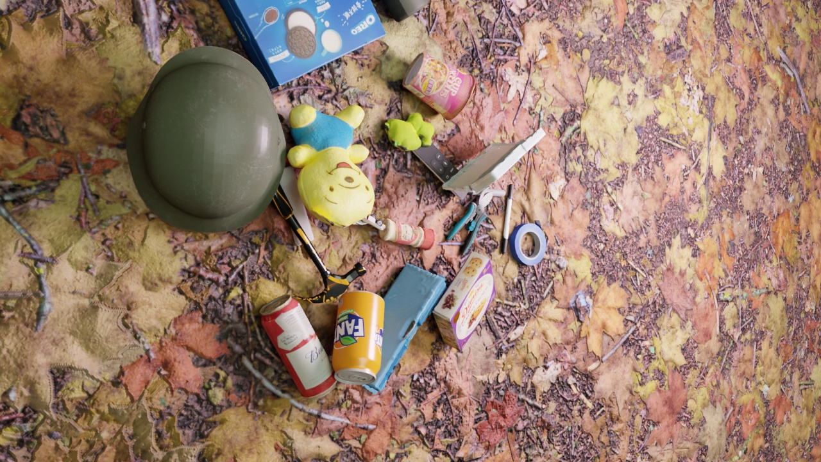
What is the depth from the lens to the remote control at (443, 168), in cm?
113.8
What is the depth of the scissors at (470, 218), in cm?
118.0
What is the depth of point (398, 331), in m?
1.018
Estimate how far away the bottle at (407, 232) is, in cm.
108.4
